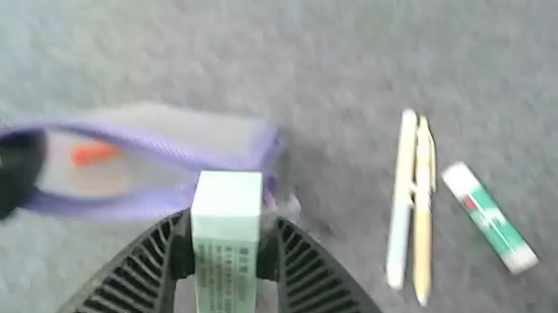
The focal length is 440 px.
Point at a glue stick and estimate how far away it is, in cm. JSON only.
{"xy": [490, 216], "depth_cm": 31.5}
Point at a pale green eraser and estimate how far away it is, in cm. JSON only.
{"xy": [225, 260], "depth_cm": 12.4}
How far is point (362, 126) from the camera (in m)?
0.376
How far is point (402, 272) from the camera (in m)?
0.319
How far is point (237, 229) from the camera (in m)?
0.118
